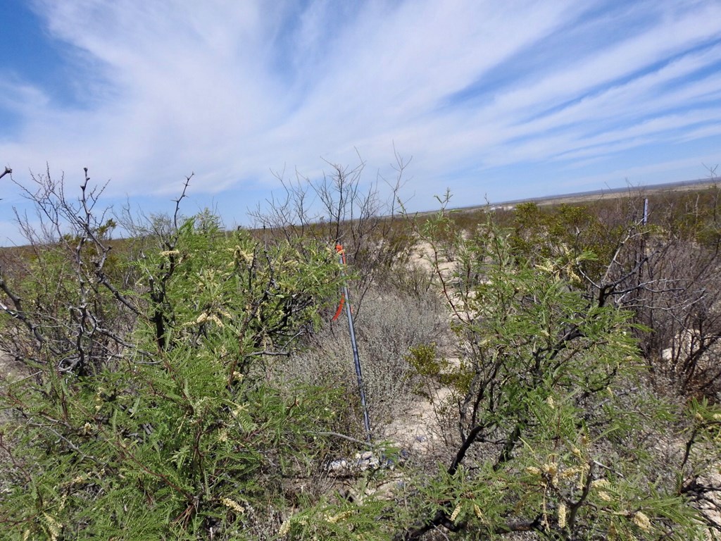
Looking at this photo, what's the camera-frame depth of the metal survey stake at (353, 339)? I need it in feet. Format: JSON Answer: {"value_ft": 8.9}
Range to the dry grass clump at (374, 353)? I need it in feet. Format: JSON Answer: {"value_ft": 11.5}
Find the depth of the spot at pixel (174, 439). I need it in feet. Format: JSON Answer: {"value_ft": 4.4}
